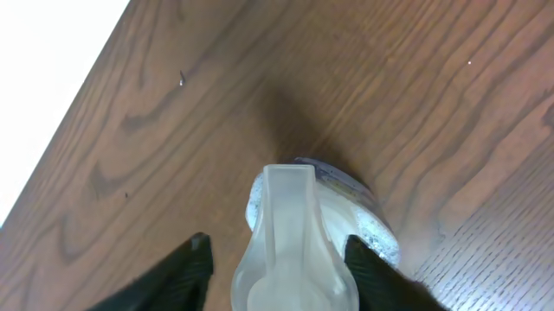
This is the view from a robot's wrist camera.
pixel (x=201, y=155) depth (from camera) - 25.9 cm.
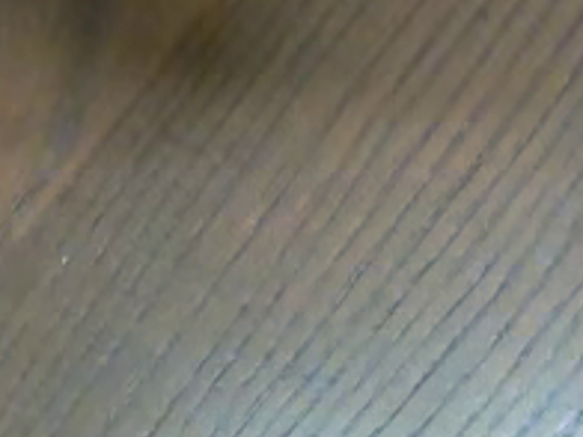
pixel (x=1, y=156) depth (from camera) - 16.8 cm.
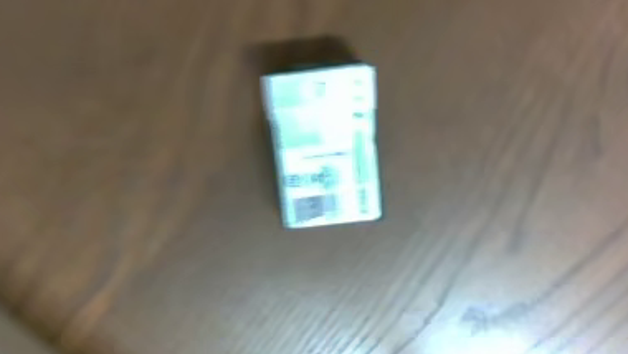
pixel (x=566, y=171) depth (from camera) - 33.5 cm.
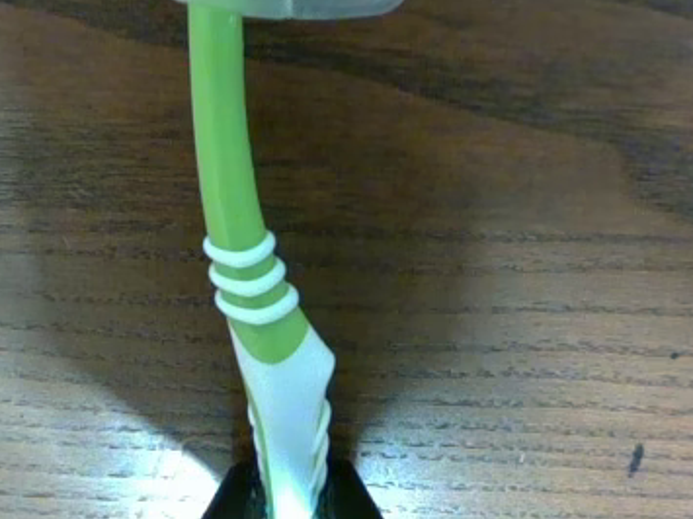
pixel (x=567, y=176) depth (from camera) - 7.9 cm.
